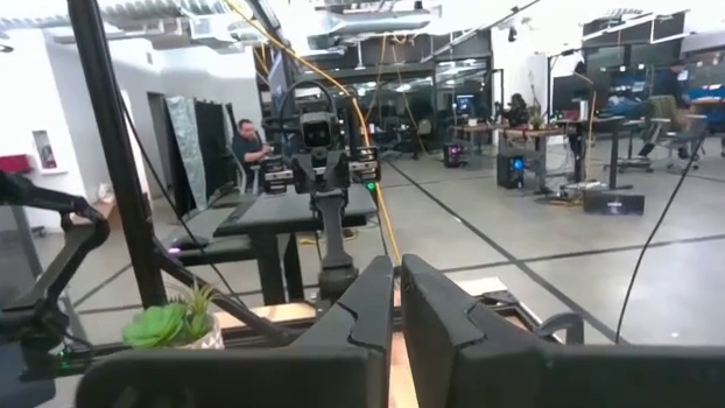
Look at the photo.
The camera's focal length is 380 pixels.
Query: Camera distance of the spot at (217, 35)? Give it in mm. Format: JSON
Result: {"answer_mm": 5428}
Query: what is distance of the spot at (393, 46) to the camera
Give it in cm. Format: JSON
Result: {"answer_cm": 623.0}
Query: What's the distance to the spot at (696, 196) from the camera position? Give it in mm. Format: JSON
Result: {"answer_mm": 4172}
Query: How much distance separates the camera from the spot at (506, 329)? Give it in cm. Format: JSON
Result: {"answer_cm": 6.4}
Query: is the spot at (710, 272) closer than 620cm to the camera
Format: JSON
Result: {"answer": true}
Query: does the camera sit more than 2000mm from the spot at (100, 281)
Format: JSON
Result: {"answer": true}
